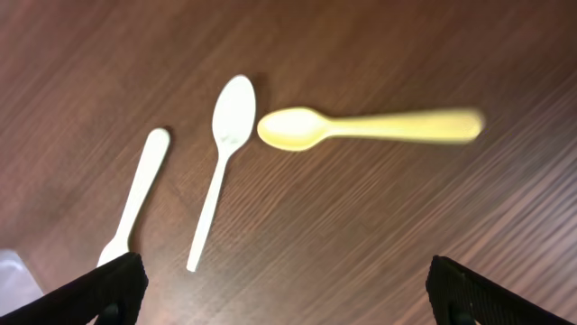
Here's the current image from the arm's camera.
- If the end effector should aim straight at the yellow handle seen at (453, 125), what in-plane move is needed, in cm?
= 12.1 right, 0.7 up
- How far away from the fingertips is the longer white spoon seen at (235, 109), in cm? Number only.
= 17.9
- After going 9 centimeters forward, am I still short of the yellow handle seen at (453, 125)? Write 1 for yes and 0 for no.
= 1
